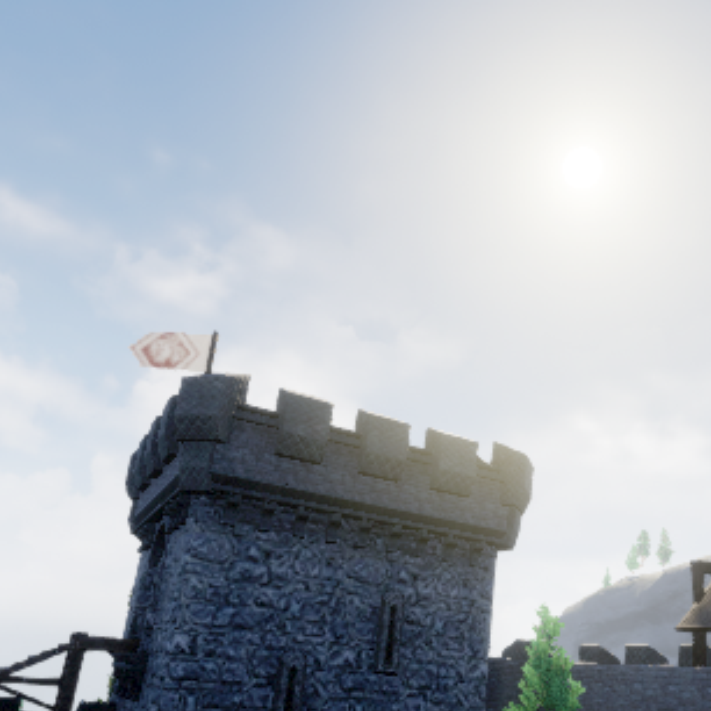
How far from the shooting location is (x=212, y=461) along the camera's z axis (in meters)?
21.2

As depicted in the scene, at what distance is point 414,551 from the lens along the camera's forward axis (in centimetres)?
2297

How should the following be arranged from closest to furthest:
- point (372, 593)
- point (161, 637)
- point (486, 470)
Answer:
point (161, 637) → point (372, 593) → point (486, 470)

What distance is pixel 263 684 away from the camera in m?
20.0

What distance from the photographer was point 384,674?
21.3 meters

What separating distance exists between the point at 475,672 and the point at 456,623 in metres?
1.67

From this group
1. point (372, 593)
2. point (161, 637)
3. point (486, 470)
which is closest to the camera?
point (161, 637)

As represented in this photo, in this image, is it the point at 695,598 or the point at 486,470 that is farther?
the point at 486,470

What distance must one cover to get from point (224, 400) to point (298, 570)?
207 inches

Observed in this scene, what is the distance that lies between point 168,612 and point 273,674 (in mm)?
3315

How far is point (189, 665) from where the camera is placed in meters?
19.6

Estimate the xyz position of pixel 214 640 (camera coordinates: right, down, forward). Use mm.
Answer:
(-3680, 7846, 19985)

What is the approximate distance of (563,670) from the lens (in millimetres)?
14442

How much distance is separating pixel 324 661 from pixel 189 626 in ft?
12.7

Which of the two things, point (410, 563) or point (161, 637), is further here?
point (410, 563)

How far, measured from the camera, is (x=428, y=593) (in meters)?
22.6

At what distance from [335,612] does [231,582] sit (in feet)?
10.3

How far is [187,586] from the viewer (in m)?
20.3

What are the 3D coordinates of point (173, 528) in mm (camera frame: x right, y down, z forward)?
(-5211, 5383, 22613)

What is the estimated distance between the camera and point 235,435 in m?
21.7

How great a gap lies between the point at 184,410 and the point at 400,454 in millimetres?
6306

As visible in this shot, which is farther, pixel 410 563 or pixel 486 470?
pixel 486 470

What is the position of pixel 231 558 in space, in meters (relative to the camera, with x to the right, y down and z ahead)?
(-3.33, 5.88, 20.89)
